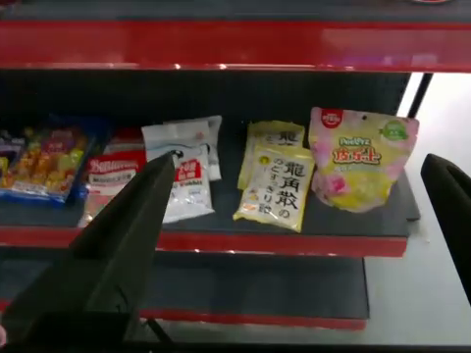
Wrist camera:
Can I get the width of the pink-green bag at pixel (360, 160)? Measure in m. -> 0.157 metres
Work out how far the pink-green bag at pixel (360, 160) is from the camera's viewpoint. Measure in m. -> 0.561 metres
